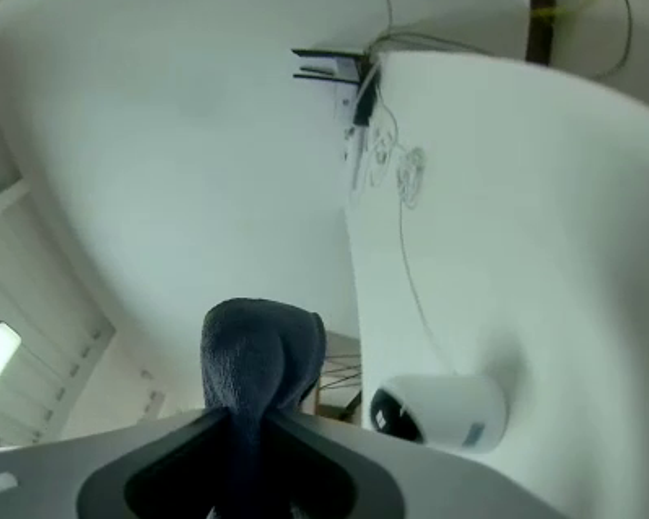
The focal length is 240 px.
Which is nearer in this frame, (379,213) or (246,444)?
(246,444)

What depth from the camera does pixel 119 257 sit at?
3.894ft

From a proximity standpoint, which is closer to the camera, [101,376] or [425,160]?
[425,160]

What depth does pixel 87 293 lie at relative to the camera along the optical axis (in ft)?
4.76

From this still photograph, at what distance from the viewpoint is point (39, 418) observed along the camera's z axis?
2.665ft

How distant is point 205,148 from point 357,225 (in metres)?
0.66

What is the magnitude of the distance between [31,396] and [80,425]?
0.71 metres

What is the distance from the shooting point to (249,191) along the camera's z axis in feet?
3.33

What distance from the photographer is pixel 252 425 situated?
8.6 cm

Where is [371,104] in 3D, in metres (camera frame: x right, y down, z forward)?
(0.142, -0.410, 0.635)

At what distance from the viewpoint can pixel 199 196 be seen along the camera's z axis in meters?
1.00

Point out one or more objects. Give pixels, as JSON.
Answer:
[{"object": "tiny bluish label", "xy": [475, 433]}]

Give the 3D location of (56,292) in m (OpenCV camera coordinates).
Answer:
(-1.978, 0.190, 1.134)

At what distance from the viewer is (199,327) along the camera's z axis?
1625mm

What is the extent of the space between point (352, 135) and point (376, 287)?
512 millimetres

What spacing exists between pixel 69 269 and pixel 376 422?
2.25m

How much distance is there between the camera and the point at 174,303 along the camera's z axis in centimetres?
145.1

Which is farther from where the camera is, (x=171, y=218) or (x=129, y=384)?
(x=129, y=384)
